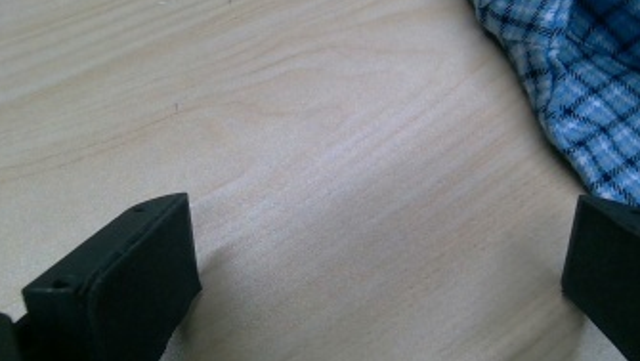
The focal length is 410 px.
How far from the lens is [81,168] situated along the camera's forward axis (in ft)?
0.38

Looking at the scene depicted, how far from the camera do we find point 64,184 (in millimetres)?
114

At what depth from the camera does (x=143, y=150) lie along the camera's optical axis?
0.389 feet

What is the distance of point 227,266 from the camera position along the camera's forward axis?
0.10m

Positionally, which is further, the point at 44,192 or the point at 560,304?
the point at 44,192

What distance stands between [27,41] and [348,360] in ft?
0.47

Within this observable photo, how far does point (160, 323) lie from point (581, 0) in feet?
0.43

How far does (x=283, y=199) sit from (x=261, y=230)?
0.40 inches

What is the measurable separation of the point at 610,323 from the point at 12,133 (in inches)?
6.14

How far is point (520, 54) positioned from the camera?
11.6 centimetres

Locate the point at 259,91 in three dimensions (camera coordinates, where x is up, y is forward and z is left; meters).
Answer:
(0.027, 0.127, 0.018)

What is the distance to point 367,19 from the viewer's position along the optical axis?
139mm

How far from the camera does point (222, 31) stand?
14.0cm

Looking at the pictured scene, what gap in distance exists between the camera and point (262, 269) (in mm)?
101

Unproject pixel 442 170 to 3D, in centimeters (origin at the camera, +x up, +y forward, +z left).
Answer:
(0.3, 11.1, -3.3)

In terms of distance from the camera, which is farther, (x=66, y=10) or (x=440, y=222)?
(x=66, y=10)

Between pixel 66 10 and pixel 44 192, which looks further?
pixel 66 10
